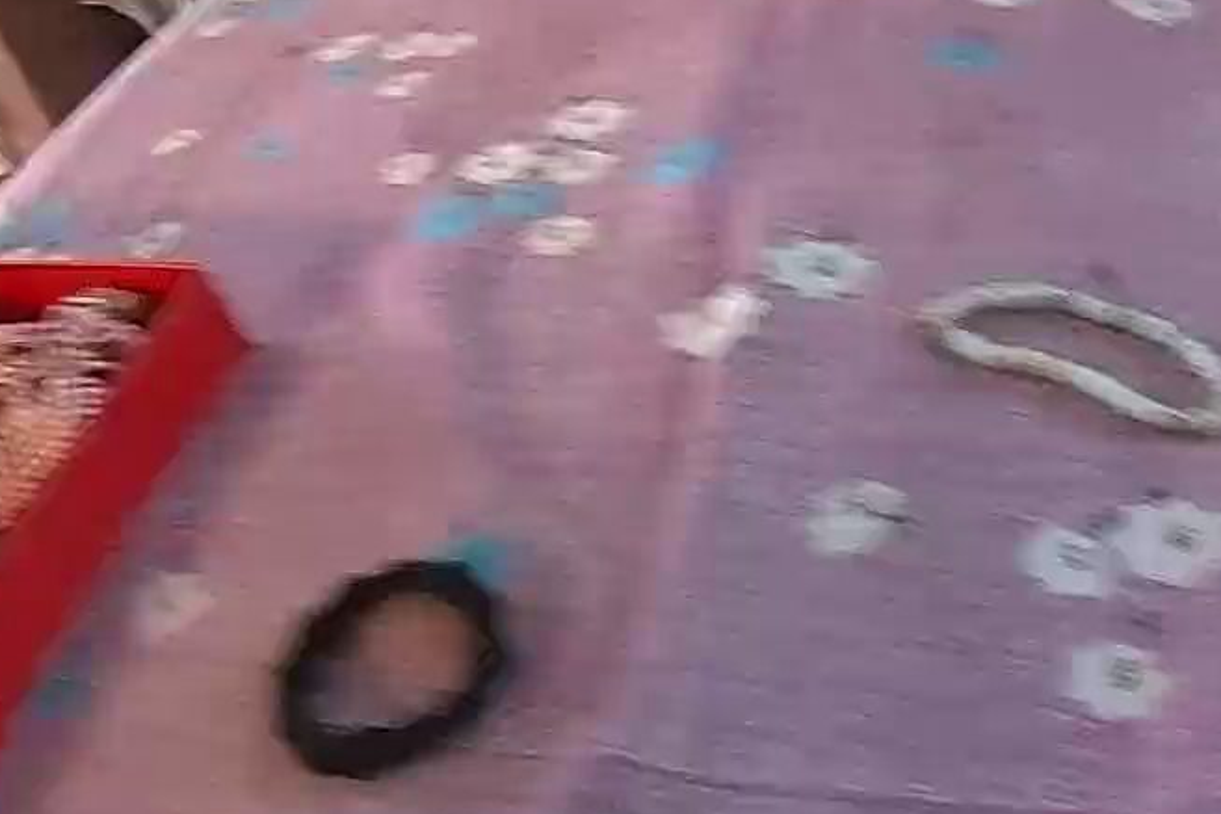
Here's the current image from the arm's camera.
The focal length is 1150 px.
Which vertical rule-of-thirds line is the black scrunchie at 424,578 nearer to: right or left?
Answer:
left
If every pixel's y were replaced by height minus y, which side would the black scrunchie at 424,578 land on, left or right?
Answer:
left
